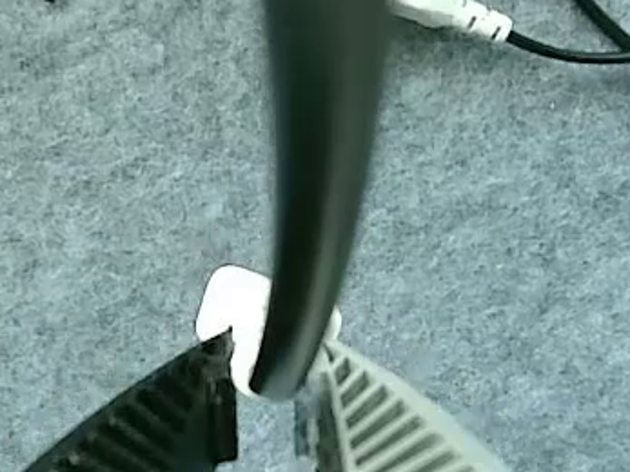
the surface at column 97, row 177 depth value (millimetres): 237
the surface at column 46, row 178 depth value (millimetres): 236
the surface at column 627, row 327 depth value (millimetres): 251
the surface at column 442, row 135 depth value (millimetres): 238
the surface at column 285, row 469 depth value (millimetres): 255
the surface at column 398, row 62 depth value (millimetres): 234
